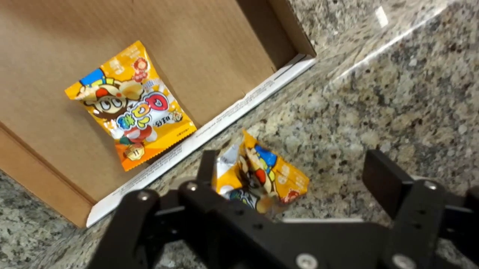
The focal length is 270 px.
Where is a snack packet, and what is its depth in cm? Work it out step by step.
Position in the image: (124, 94)
Edge pixels: (101, 65), (161, 152)
Span in pixels = √((161 - 101)² + (152 - 65)²) = 106 px
Actual span ≈ 11.1 cm
Depth = focal length · actual span / span in pixels = 270 · 11.1 / 106 = 28.3 cm
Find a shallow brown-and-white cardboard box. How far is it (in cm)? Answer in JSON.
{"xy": [230, 49], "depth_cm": 31.7}
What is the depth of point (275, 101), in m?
0.277
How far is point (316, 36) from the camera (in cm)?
32.9
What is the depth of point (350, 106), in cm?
24.0
